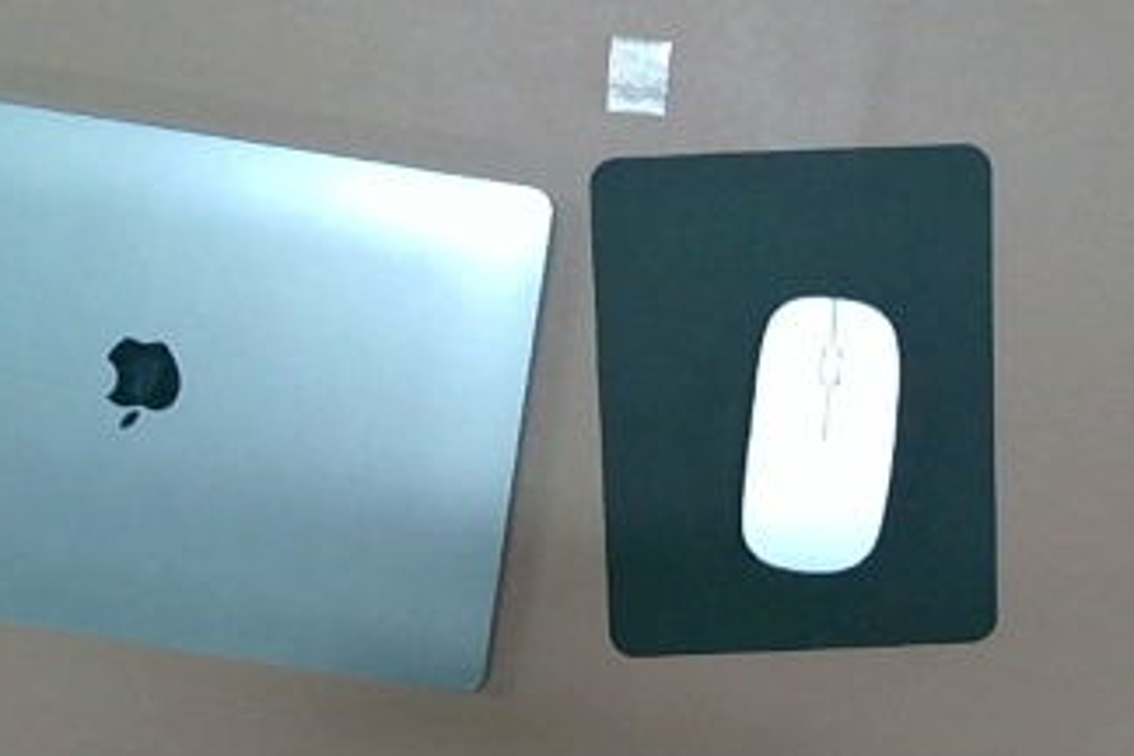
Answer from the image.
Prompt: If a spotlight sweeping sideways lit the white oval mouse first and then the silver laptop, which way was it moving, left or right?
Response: left

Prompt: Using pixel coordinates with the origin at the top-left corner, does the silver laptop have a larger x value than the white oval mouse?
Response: no

